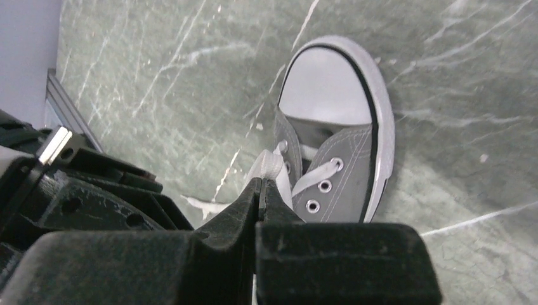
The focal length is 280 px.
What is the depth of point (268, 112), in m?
0.262
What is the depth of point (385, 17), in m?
0.190
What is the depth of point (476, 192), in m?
0.173
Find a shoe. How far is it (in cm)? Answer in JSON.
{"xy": [327, 164], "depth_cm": 17.9}
